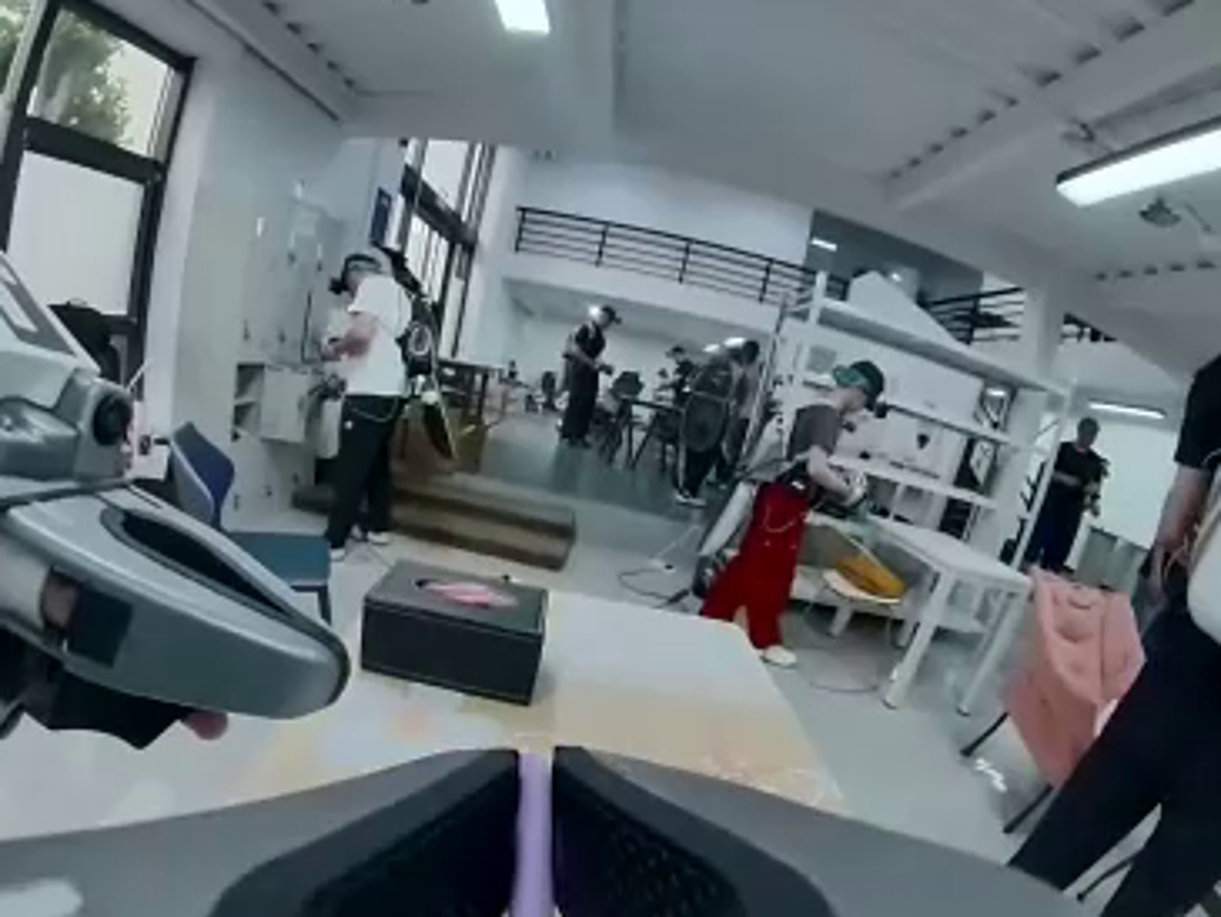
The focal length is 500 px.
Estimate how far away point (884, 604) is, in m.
2.109
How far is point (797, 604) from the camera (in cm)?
301.4
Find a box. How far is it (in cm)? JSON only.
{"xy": [433, 624], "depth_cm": 53.8}
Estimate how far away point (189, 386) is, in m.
2.398
